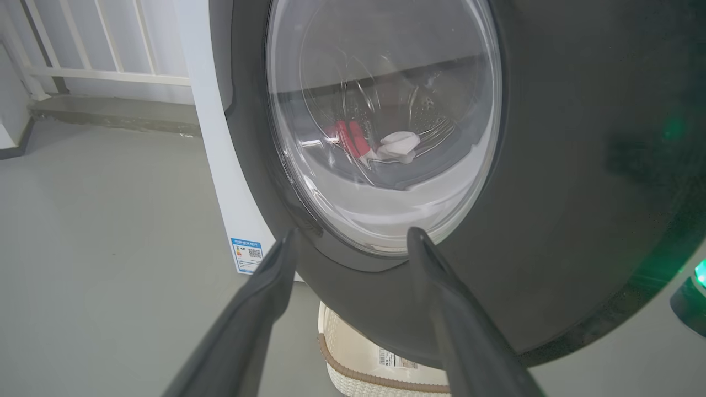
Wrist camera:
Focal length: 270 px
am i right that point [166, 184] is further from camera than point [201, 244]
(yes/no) yes
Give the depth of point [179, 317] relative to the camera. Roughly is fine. about 60 centimetres
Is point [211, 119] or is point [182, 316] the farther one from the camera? point [182, 316]
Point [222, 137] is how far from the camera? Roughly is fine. about 46 centimetres
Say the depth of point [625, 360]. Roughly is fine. about 59 centimetres
